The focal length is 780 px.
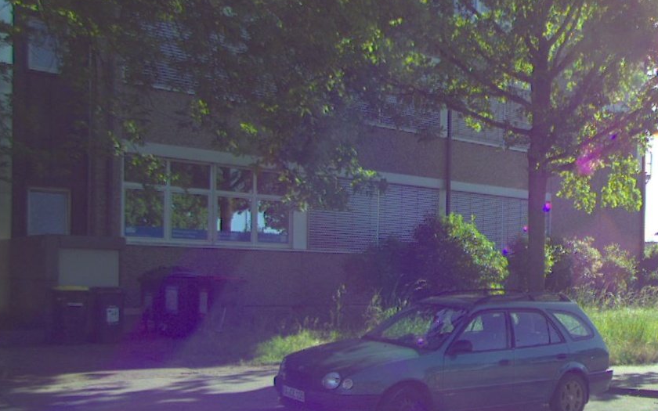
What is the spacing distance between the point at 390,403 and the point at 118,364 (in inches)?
226

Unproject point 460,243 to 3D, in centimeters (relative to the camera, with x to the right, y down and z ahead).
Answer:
(305, 82, 1773)

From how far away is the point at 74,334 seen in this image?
595 inches

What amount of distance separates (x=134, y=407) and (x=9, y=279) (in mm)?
10793

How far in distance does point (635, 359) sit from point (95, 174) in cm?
1309

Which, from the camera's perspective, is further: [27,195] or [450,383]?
[27,195]

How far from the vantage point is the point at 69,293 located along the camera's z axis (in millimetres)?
15154

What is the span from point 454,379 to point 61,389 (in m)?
4.80

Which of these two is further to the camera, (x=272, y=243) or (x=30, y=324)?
(x=272, y=243)

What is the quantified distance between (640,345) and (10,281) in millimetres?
13547

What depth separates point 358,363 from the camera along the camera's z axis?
295 inches

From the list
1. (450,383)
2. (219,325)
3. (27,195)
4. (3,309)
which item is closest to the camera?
(450,383)

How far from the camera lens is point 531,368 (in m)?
8.39

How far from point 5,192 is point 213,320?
711 cm

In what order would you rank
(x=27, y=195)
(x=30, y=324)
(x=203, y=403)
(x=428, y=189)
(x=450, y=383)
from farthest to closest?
(x=428, y=189) > (x=27, y=195) > (x=30, y=324) > (x=203, y=403) > (x=450, y=383)

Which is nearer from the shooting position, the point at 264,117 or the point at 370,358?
the point at 370,358

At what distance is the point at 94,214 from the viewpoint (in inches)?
774

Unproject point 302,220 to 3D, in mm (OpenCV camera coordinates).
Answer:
(-684, 417, 22517)

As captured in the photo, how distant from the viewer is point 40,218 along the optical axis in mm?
19703

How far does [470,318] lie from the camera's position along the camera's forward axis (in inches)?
370

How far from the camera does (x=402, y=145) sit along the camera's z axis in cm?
2440

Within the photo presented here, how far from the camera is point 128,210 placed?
23.4 meters

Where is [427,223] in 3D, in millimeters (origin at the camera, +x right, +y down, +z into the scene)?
(2372, 415, 18580)
